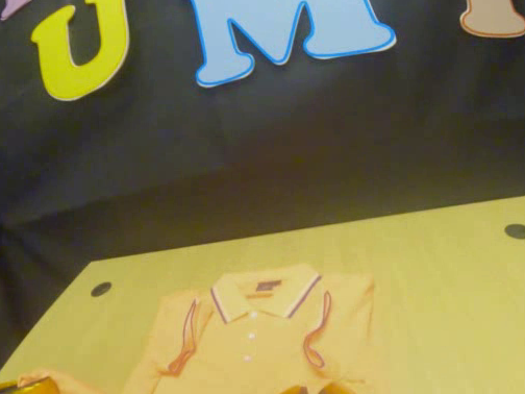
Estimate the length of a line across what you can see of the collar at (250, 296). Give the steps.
Real size: about 15.3 cm
Edges: (215, 301), (312, 288)
Apparent size = sqrt((312 - 215)^2 + (301 - 288)^2) = 98 px
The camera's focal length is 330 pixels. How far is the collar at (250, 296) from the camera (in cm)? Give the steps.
Distance from the camera = focal length * real size / apparent size = 330 * 15.3 / 98 = 51.5 cm
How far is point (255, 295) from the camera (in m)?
0.49
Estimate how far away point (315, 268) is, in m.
0.55
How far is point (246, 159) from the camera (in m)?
0.58
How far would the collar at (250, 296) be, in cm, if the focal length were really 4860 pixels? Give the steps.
Distance from the camera = focal length * real size / apparent size = 4860 * 15.3 / 98 = 758.8 cm
